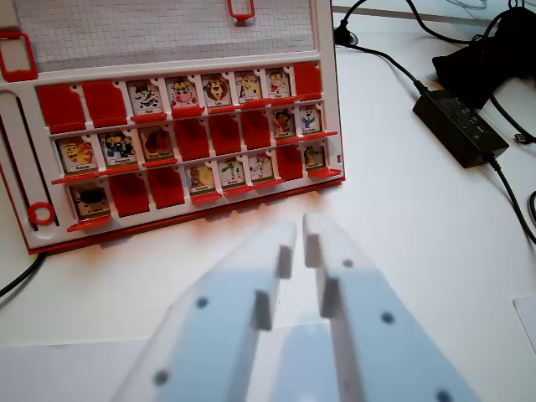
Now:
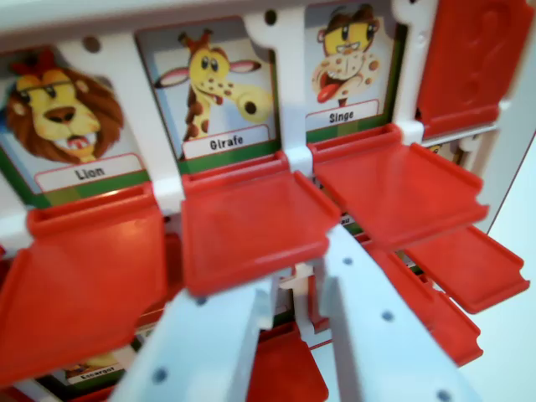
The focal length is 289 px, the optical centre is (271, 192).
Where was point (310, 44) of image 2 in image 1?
[267, 77]
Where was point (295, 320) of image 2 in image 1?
[273, 177]
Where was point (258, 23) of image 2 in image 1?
[256, 71]
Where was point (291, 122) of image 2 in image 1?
[264, 93]
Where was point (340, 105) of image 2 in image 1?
[277, 93]
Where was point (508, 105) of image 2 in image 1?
[323, 93]
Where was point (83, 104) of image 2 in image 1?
[220, 87]
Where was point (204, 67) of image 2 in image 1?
[245, 81]
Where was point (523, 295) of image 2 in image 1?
[379, 187]
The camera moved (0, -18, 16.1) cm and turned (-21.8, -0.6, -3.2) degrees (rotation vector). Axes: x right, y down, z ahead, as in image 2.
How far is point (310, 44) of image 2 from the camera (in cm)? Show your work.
Same point in image 1: (267, 77)
Lens distortion: small
Corrected for the turn = (267, 77) rotated by (21.8, 0.6, 3.2) degrees = (281, -82)
Shift in y = -82 − 44 = -126 px
Pixels from centre = -82 − 192 = -274 px
Depth = (focal length × move down − pixels from centre × move ahead) ÷ shift = (289 × (-18) − (-274) × 16.1) ÷ (-126) = (-5202 − (-4411.4)) ÷ (-126) = -790.6 ÷ (-126) = 6.3 cm
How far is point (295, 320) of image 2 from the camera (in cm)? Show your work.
Same point in image 1: (273, 177)
Lens distortion: small
Corrected for the turn = (273, 177) rotated by (21.8, 0.6, 3.2) degrees = (281, 59)
Shift in y = 59 − 320 = -261 px
Pixels from centre = 59 − 192 = -133 px
Depth = (focal length × move down − pixels from centre × move ahead) ÷ shift = (289 × (-18) − (-133) × 16.1) ÷ (-261) = (-5202 − (-2141.3)) ÷ (-261) = -3060.7 ÷ (-261) = 11.7 cm
